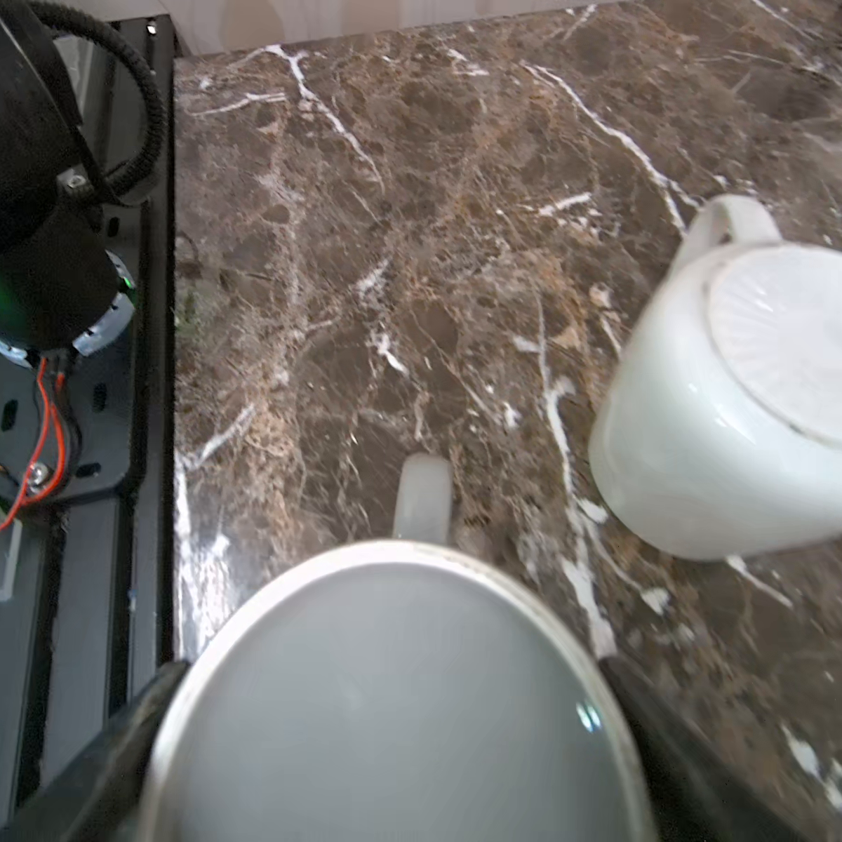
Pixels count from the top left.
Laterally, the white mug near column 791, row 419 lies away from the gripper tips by 11 cm to the right.
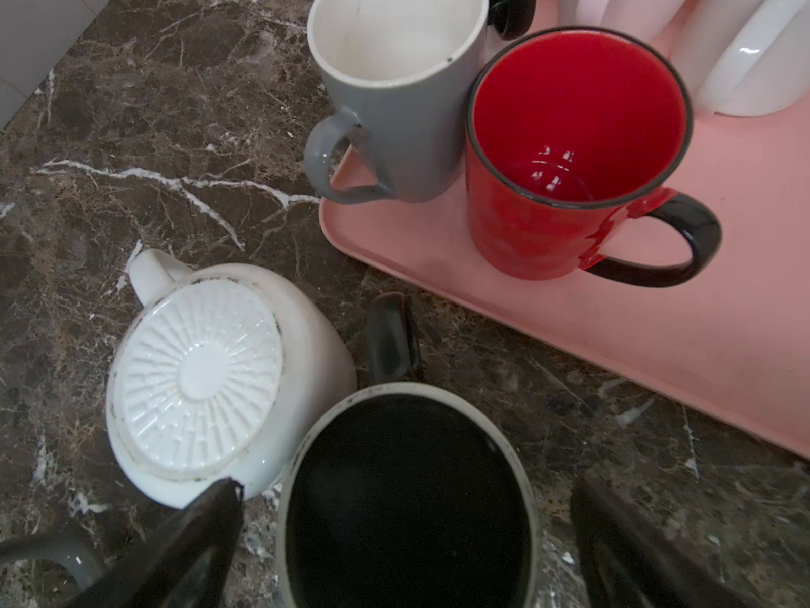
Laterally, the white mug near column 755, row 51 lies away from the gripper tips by 17 cm to the right.
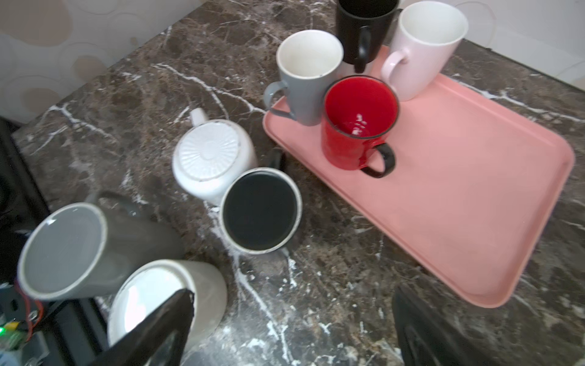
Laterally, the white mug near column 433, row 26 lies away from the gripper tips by 19 cm to the right.
